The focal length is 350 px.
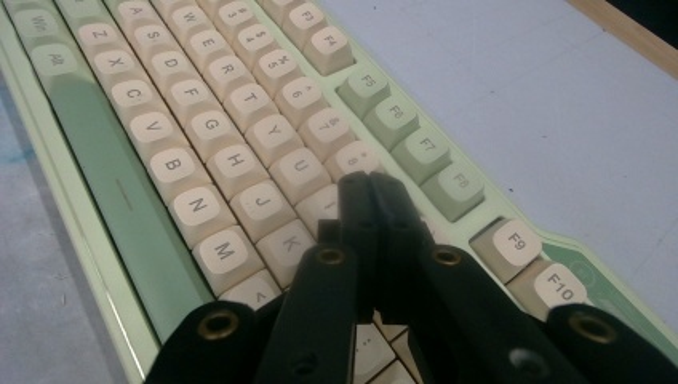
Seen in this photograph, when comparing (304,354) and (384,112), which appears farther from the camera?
(384,112)

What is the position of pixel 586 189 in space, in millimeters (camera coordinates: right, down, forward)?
(137, -1, 191)

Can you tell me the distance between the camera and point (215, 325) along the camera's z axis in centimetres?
6.0

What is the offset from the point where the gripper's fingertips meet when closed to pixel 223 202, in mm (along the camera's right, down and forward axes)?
(-49, -3, 9)

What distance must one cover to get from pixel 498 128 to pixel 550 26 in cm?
13.6

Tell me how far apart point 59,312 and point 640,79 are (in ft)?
1.202

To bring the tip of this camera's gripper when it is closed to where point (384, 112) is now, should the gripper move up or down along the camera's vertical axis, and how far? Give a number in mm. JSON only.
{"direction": "up", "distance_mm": 39}

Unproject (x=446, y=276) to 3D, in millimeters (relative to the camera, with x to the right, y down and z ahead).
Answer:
(21, 16, 67)

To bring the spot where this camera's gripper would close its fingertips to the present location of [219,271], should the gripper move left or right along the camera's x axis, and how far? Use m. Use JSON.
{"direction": "left", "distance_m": 0.045}

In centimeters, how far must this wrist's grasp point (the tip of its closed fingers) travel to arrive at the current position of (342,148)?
3.1

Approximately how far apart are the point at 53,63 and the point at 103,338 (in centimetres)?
10.8

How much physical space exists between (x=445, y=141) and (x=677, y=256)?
0.489 feet

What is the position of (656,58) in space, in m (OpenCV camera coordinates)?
(0.256, -0.107, 0.278)

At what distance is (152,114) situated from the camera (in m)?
0.131

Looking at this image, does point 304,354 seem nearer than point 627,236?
Yes

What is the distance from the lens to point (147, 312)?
0.107 meters

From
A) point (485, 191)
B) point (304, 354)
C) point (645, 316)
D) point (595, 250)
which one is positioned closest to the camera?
point (304, 354)

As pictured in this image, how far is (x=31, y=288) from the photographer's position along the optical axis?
12.2cm

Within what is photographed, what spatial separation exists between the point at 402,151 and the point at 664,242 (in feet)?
0.522

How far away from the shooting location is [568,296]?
0.368ft

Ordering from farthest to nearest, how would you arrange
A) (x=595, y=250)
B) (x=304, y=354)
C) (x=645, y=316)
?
(x=595, y=250), (x=645, y=316), (x=304, y=354)

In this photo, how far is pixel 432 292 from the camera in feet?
0.216

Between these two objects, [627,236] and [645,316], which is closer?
[645,316]

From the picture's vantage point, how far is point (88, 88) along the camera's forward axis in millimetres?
134

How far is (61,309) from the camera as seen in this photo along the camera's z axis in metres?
0.120

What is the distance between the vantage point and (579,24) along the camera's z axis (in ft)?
0.911
